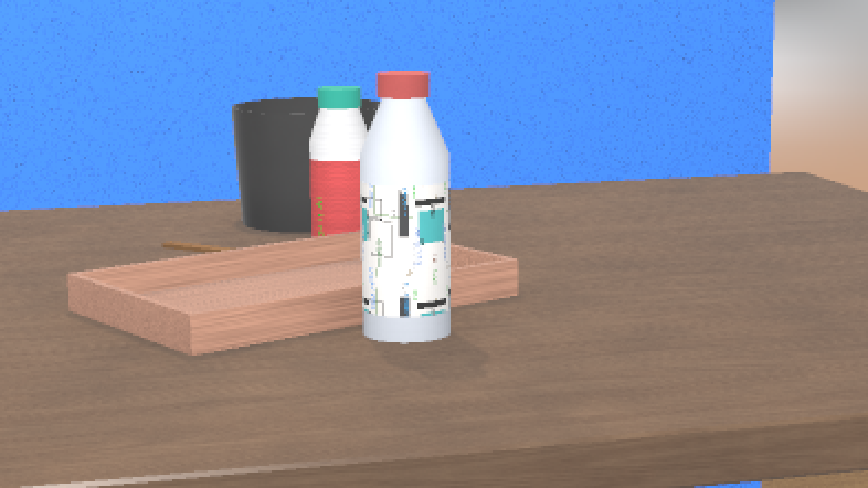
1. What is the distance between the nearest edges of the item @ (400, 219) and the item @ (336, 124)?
184 mm
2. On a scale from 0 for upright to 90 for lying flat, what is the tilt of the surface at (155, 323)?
0°
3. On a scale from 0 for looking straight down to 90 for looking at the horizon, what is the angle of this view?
79°
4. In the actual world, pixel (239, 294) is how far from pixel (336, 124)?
163 mm
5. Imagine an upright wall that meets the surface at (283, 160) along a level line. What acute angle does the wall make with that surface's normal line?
87°
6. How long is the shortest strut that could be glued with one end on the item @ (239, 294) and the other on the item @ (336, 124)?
5 mm
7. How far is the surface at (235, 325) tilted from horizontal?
90°
